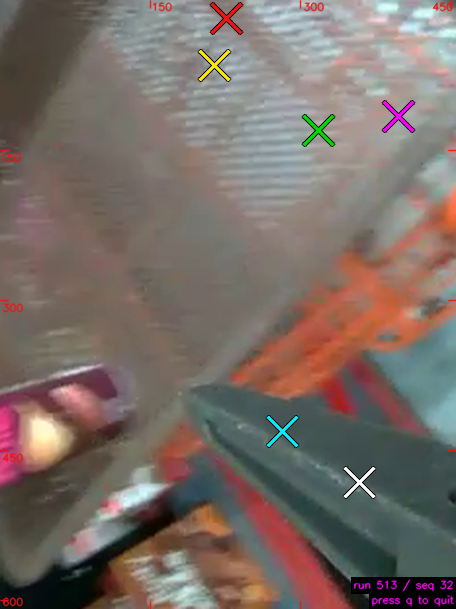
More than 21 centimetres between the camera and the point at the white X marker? No
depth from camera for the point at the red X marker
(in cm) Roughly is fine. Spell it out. Forty-six centimetres
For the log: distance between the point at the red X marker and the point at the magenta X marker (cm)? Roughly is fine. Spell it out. Sixteen centimetres
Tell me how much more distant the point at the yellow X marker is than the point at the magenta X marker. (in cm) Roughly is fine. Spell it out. Seven centimetres
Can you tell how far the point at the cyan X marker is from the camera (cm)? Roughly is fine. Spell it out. Ten centimetres
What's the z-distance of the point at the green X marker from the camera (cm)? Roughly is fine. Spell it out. Forty-three centimetres
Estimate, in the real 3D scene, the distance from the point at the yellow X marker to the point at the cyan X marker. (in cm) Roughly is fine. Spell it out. Forty-two centimetres
